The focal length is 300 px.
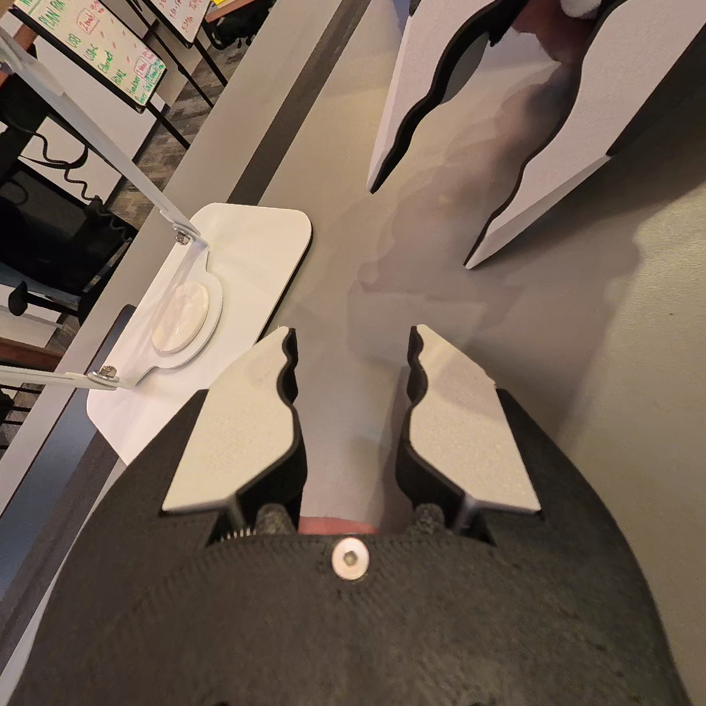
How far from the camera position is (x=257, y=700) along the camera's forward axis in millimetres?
36

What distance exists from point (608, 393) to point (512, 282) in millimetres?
63

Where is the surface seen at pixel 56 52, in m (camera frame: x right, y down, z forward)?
(-2.829, -2.875, 2.829)

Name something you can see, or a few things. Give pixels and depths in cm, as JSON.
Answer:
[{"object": "grey table", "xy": [611, 343], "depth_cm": 12.2}, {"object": "white base plate", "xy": [252, 267], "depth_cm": 23.1}, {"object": "whiteboard", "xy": [95, 57], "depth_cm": 88.5}]

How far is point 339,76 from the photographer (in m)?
0.274

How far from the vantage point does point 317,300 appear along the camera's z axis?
0.647 feet

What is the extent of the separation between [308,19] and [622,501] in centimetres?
51.6

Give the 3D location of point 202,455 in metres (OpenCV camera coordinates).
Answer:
(-0.036, 0.024, 0.070)

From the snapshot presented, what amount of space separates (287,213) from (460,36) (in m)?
0.155

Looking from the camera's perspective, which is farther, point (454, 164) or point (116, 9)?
point (116, 9)

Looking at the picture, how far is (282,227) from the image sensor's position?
0.231m

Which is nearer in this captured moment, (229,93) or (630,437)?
(630,437)

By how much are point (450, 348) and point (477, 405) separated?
0.029 meters

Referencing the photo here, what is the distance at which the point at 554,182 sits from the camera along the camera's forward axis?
11.7cm

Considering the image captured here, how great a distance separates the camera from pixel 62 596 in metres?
0.048

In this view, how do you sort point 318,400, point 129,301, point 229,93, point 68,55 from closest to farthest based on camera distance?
point 318,400 → point 129,301 → point 229,93 → point 68,55

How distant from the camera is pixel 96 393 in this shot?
0.267 meters

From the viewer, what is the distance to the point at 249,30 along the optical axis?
7.049ft
